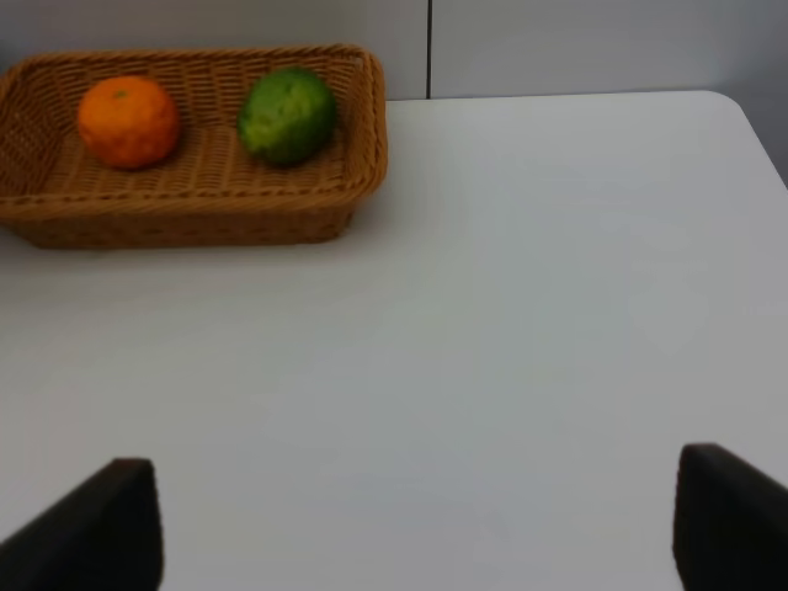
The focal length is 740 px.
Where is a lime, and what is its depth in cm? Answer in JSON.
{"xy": [288, 111], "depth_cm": 55.9}
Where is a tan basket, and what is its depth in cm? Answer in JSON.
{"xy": [212, 196], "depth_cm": 49.1}
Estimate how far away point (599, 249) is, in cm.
54.7
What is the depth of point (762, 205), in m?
0.580
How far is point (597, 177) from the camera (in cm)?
60.8
